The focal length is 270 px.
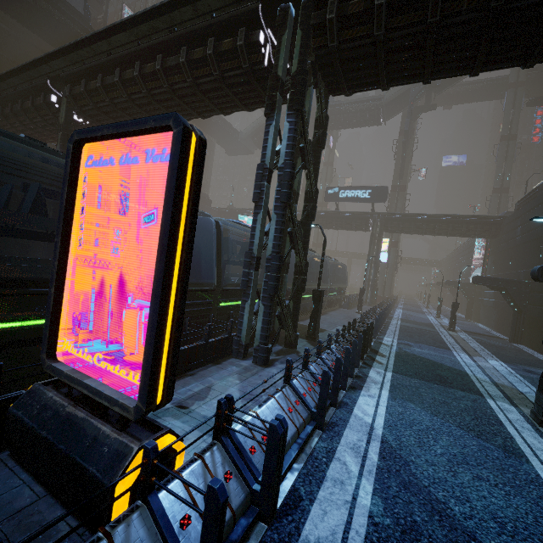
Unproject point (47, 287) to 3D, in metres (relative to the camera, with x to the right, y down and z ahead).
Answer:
(-6.27, 0.44, 7.61)

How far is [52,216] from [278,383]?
51.2ft

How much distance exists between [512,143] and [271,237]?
193ft

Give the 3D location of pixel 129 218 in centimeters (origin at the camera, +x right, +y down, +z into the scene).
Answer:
(-386, -144, 737)

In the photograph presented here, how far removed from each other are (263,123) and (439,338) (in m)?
45.6

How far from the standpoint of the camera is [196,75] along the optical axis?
10.7 m

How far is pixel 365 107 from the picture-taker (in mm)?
41156

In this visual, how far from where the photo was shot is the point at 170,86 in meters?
11.6

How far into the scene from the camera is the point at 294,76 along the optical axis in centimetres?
880

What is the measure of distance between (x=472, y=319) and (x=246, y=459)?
43.9 m

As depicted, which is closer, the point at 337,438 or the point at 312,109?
the point at 337,438

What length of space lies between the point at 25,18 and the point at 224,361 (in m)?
38.0

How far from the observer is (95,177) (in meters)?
4.45

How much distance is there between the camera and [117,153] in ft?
103

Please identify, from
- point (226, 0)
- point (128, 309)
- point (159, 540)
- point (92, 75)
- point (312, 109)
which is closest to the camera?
point (159, 540)

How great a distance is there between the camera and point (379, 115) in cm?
4097

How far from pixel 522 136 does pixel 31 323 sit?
9751 centimetres

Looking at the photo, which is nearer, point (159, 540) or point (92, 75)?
point (159, 540)

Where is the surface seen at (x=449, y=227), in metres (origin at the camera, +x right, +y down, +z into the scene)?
(20.83, -5.12, 31.81)

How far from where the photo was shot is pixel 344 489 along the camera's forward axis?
13.8ft

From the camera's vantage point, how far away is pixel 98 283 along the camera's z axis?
8.85m

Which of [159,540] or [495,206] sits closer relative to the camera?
[159,540]

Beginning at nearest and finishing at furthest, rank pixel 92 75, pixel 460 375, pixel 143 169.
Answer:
pixel 460 375 < pixel 92 75 < pixel 143 169
